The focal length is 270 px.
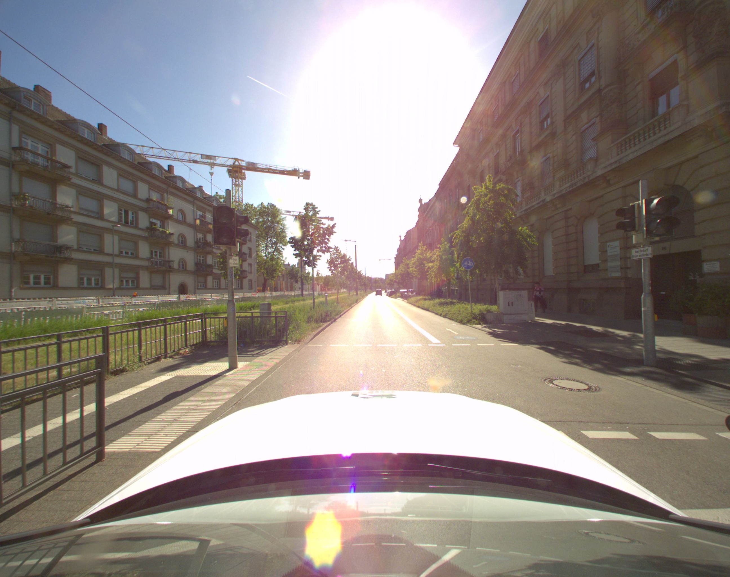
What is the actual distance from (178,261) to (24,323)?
90.4 ft

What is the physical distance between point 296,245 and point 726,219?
15.6 m

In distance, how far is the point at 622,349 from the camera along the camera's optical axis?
6.63 meters

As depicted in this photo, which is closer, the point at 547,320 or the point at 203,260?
the point at 547,320

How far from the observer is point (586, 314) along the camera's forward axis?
13.2 metres

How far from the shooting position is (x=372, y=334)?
31.7 ft

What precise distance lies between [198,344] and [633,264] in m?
16.2

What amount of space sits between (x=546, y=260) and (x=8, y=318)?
85.4ft

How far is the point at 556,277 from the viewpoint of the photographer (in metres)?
15.9

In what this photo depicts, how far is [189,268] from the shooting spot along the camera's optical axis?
36.7 m

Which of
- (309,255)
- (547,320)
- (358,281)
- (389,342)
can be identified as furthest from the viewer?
(358,281)

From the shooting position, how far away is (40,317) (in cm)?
1139

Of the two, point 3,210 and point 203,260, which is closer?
point 3,210

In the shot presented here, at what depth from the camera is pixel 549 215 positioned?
53.0 feet

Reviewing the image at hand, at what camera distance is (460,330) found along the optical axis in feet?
34.7

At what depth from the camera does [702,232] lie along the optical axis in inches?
338

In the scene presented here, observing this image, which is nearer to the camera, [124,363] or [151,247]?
[124,363]

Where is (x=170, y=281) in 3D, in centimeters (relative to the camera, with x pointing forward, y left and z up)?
(3338, 2434, 64)

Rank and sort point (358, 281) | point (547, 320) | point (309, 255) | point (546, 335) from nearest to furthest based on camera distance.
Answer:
point (546, 335) < point (547, 320) < point (309, 255) < point (358, 281)

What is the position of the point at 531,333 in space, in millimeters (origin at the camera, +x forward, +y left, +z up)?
(9132, -5403, -1544)

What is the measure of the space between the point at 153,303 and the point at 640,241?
1110 inches

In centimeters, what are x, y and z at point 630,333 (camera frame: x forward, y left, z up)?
(828, -790, -140)

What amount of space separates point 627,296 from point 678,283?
1533 millimetres
